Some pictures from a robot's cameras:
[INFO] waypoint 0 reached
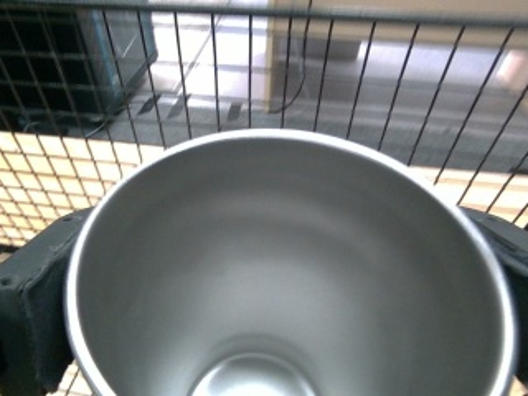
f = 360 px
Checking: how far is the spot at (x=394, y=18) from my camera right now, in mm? Its depth is about 112 millimetres.
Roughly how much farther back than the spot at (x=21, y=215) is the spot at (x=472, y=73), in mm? By about 1686 millimetres.
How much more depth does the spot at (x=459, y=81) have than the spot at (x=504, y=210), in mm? Depth difference is 1593 millimetres.
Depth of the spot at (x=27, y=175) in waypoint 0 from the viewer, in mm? Depth: 296 millimetres.
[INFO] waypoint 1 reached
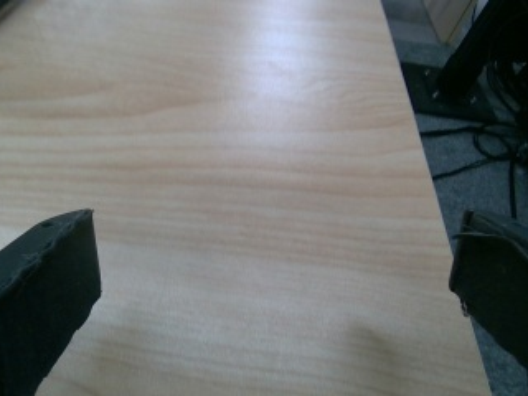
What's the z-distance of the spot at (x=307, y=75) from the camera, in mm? The depth is 192 millimetres.
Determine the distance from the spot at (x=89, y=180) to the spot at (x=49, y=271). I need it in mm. Around 75 millimetres.
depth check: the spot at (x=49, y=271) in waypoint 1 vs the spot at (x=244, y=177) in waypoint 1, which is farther The spot at (x=244, y=177) in waypoint 1 is more distant.
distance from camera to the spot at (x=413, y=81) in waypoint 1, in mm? Roughly 1423 millimetres.
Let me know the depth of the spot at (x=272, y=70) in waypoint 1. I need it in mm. The depth is 190 millimetres.
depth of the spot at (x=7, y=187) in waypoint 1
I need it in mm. The spot at (x=7, y=187) in waypoint 1 sits about 125 millimetres away.
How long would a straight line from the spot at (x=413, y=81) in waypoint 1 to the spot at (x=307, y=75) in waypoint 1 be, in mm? Estimated: 1405 millimetres.
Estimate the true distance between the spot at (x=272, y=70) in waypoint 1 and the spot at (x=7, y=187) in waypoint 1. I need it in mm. Somewhere around 134 millimetres.
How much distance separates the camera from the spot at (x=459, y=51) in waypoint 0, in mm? 2118 millimetres from the camera.
